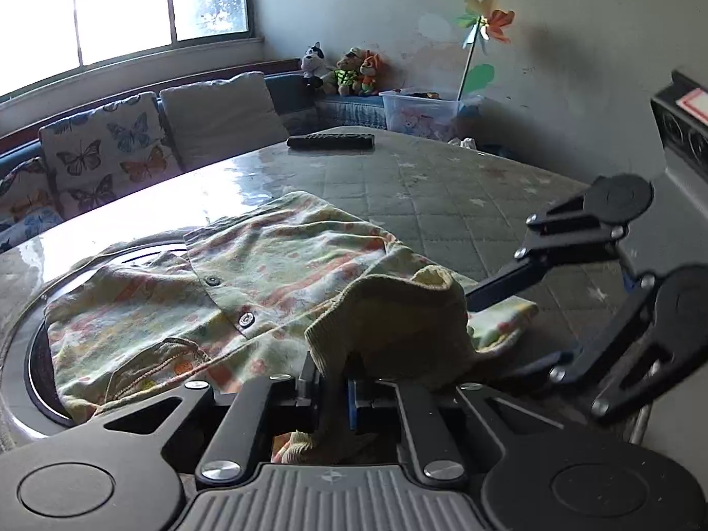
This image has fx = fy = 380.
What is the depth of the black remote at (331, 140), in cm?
70.8
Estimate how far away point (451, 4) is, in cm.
145.4
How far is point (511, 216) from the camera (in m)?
0.408
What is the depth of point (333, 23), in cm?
203.9
